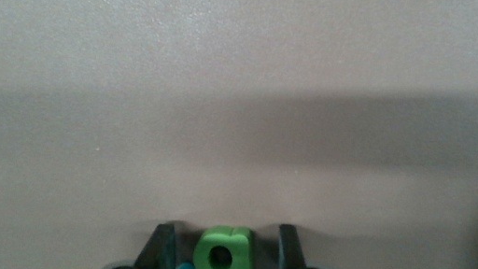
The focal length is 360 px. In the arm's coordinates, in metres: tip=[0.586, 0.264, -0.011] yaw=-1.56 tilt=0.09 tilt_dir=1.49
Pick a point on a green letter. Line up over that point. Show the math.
Green letter: at (226, 261)
Where the gripper would land: (228, 245)
Offset right in the picture ≈ 0.000 m
Offset up in the picture ≈ -0.003 m
Picture right, in the arm's axes = (cos(yaw), sin(yaw)) = (cos(-1.56), sin(-1.56)) = (0.011, -1.000)
Picture up, in the arm's axes = (-sin(yaw), cos(yaw)) = (1.000, 0.011)
Move = offset right × picture right + offset up × picture up = 0.000 × (0.011, -1.000) + (-0.003) × (1.000, 0.011) = (-0.003, 0.000) m
Goal = tip + move = (0.586, 0.264) + (-0.003, 0.000) = (0.583, 0.264) m
Distance to move = √((-0.003)² + 0.000²) = 0.003 m
Lined up before the move (within 0.02 m)? 0.003 < 0.02, so yes
